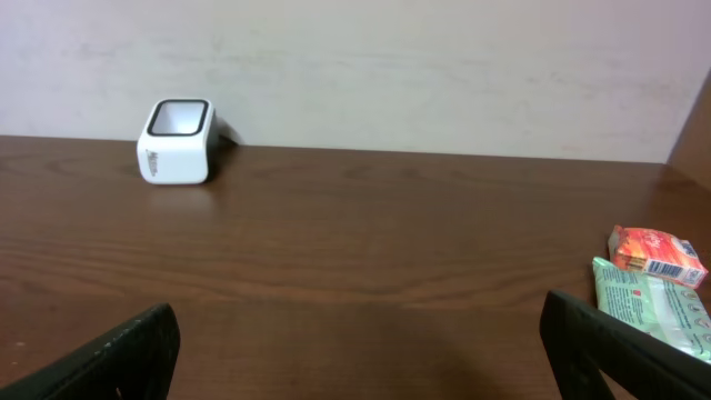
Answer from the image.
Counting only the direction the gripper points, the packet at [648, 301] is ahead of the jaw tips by 164 mm.
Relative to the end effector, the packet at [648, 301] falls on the right.
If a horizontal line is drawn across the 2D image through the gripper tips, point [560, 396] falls below it.
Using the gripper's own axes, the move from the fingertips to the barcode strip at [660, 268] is 294 mm right, 132 mm down and 214 mm forward.
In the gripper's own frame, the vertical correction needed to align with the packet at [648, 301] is 129 mm down.
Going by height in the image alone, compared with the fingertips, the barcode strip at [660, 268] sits higher.
